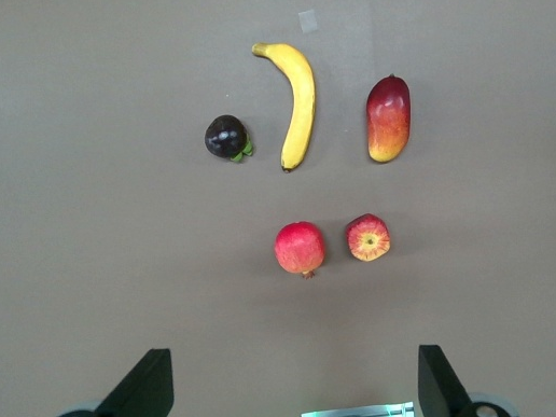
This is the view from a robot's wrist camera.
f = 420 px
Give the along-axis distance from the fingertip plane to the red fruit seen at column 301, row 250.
Approximately 43.9 cm
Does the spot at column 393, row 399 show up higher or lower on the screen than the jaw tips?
Lower
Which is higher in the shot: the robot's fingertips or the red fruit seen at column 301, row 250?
The red fruit seen at column 301, row 250
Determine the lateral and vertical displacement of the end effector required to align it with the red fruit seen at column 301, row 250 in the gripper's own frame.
Left: 2.4 cm, down: 5.1 cm
